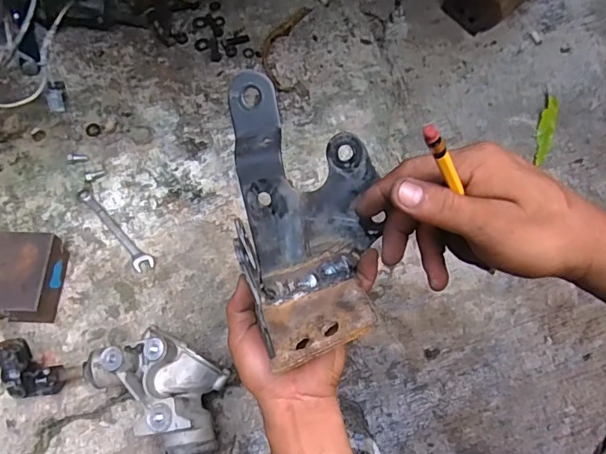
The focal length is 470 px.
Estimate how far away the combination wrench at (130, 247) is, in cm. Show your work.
Edges: (78, 192), (149, 268)
Actual size across the view ≈ 14.9 cm
Size in pixels = √((149 - 78)² + (268 - 192)²) = 104 px
Depth = focal length × actual size / size in pixels = 470 × 14.9 / 104 = 67.3 cm
